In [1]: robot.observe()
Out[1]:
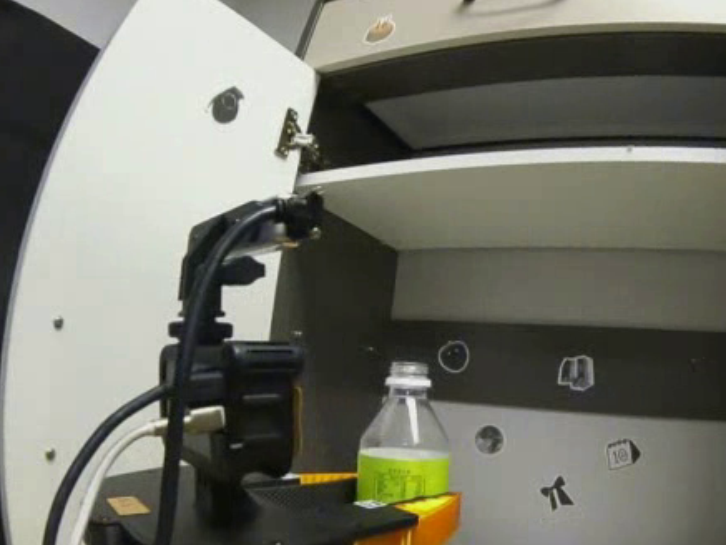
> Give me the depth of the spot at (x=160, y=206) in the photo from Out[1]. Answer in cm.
40.5 centimeters
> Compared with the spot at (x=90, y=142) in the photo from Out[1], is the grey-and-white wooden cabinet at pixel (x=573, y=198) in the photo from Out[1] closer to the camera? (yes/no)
no
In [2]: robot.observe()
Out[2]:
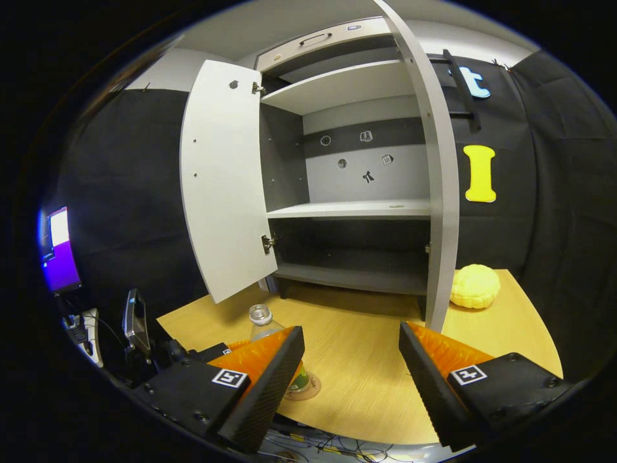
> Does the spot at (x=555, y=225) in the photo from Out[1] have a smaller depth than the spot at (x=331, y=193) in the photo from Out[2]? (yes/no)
yes
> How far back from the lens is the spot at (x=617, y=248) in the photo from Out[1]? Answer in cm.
58.7 centimeters
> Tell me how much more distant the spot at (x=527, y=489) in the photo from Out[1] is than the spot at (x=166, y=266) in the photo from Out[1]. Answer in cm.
13.4 centimeters
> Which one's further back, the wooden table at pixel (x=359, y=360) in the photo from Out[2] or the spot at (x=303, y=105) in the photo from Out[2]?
the spot at (x=303, y=105) in the photo from Out[2]
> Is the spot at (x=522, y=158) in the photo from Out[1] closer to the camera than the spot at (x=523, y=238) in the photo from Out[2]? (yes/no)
yes
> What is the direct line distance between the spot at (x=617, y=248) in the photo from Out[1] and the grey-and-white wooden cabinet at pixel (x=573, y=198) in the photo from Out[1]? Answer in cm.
14.5 centimeters
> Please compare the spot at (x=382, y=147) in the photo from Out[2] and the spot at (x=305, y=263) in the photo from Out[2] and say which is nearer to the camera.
the spot at (x=382, y=147) in the photo from Out[2]
